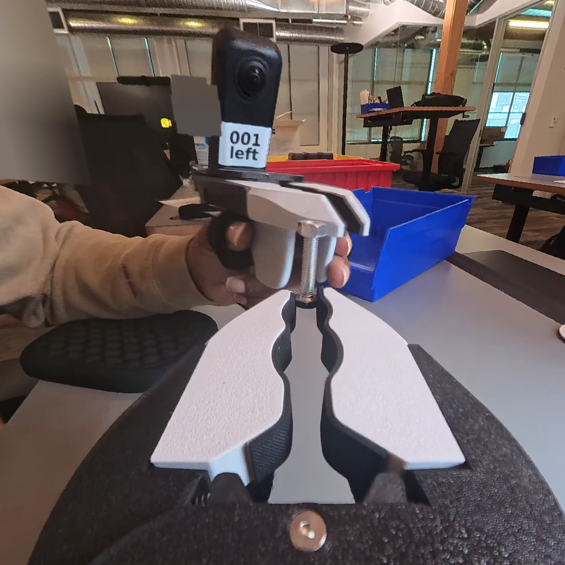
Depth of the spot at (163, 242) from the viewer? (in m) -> Roughly 0.323 m.
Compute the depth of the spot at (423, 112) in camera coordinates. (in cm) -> Estimated at 289.8 cm.
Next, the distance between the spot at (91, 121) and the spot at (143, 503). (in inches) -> They're about 56.2 in apart.
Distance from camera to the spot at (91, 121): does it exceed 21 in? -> yes
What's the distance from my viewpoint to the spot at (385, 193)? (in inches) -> About 25.3 in.
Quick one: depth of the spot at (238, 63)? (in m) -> Approximately 0.216 m.
